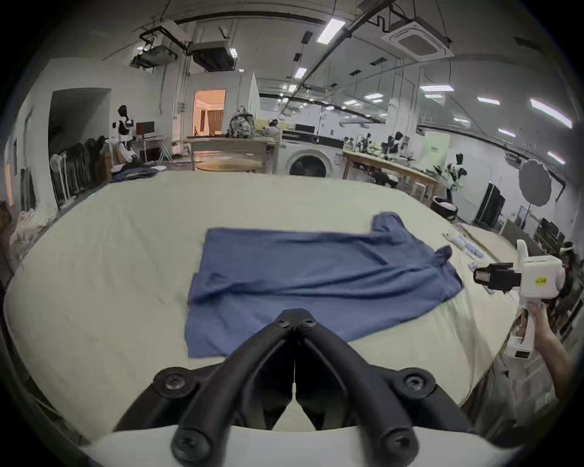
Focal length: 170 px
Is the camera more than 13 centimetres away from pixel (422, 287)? Yes
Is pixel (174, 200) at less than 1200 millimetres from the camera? Yes
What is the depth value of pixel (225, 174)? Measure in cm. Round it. ~87 centimetres
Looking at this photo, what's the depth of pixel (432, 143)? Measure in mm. ~3603 millimetres
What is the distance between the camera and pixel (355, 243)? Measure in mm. ~423 millimetres
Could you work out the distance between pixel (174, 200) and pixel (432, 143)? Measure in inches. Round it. ~241 inches
